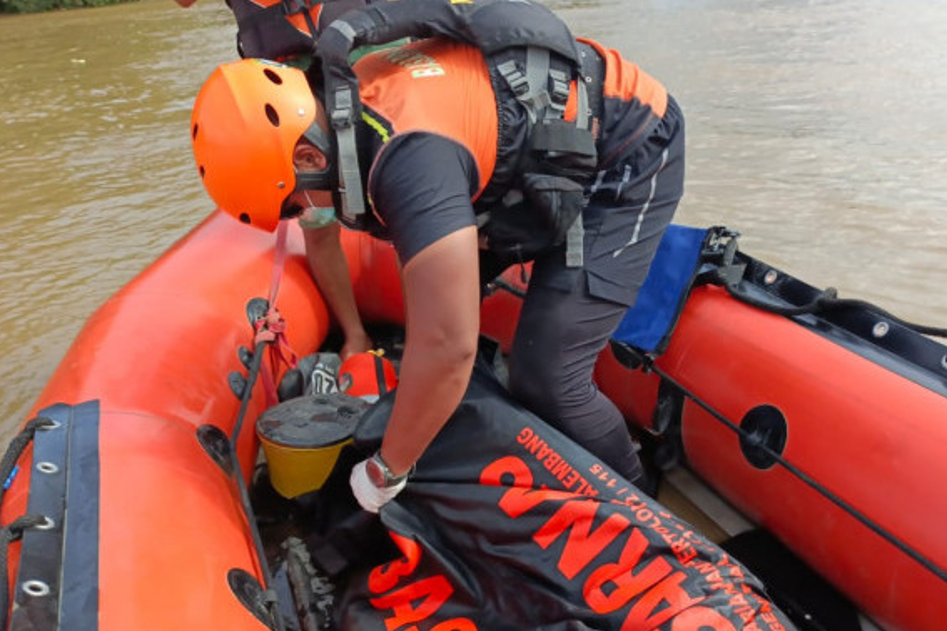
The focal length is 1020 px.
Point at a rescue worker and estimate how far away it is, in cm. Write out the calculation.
Location: (468, 196)
Endpoints: (323, 50), (638, 461)
Size in pixels = √((638 - 323)² + (461 - 50)²) = 518 px
True size ≈ 85.0 cm
Distance from the camera = focal length · true size / size in pixels = 1020 · 85.0 / 518 = 167.4 cm
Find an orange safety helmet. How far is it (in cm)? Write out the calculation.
Location: (251, 137)
Endpoints: (244, 222), (258, 59)
Size in pixels = √((258 - 244)² + (222 - 59)²) = 164 px
True size ≈ 25.5 cm
Distance from the camera = focal length · true size / size in pixels = 1020 · 25.5 / 164 = 158.6 cm
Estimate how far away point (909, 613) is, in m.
1.80
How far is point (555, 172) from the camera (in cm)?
176.6
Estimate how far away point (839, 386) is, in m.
1.95
